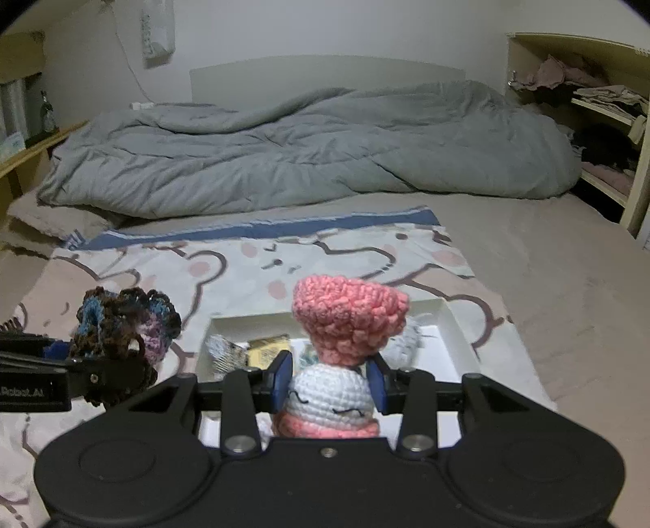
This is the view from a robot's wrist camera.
From the camera's viewpoint, the farther of pixel (343,280) and pixel (187,300) is pixel (187,300).
The distance from the camera to pixel (245,299) is 47.1 centimetres.
The direct distance between pixel (443,289) and pixel (154,260) works out to 54.7 centimetres.
Looking through the camera, pixel (391,132) is about 80.7 centimetres away.
Measured from the camera, pixel (558,116) sits behind pixel (443,289) by 40.6 centimetres.
